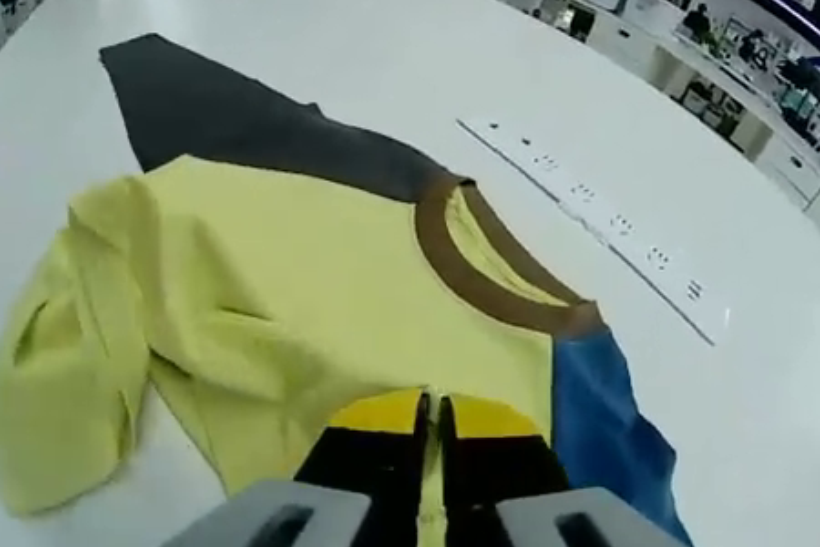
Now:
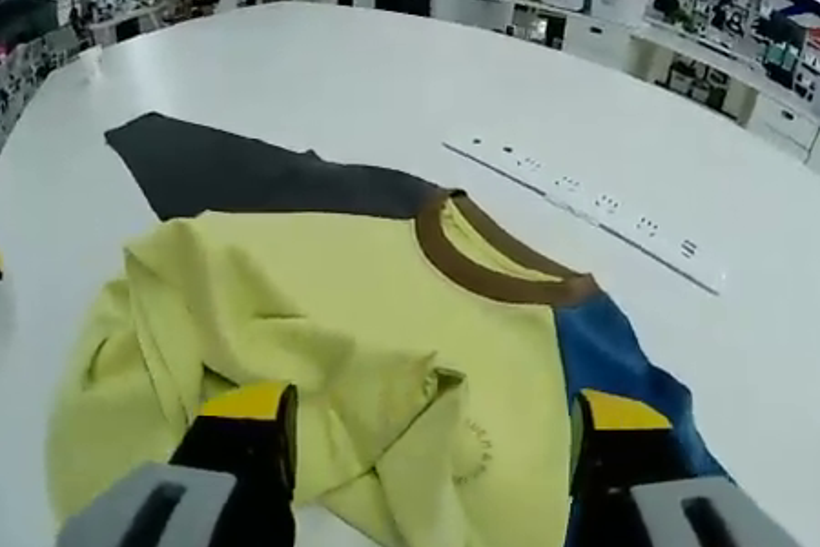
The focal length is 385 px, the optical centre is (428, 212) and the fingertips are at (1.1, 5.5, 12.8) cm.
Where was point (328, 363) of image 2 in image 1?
[295, 372]
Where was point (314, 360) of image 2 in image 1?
[278, 365]
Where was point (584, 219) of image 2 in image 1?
[594, 236]
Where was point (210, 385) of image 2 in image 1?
[163, 377]
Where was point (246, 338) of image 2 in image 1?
[201, 330]
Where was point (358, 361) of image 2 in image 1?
[329, 374]
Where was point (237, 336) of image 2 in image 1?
[190, 326]
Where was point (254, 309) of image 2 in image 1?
[213, 298]
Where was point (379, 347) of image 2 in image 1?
[355, 358]
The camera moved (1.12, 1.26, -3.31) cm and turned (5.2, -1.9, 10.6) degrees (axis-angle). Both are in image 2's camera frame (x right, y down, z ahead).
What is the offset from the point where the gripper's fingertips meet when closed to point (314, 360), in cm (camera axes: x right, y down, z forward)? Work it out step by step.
Match in image 1: (278, 365)
Lens distortion: too large to triangulate
Depth ~ 15.4 cm
Right of the camera ~ -5.0 cm
Down from the camera ~ 6.4 cm
Offset = (right, down, depth) - fingertips = (-5.0, 6.4, 15.4) - (1.1, 5.5, 12.8) = (-6.1, 0.9, 2.6) cm
Between the fingers? no
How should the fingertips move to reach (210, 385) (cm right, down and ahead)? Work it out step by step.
Match in image 1: (163, 377)
Lens distortion: too large to triangulate
Depth ~ 15.0 cm
Right of the camera ~ -10.5 cm
Down from the camera ~ 8.3 cm
Offset = (right, down, depth) - fingertips = (-10.5, 8.3, 15.0) - (1.1, 5.5, 12.8) = (-11.6, 2.8, 2.2) cm
Between the fingers? no
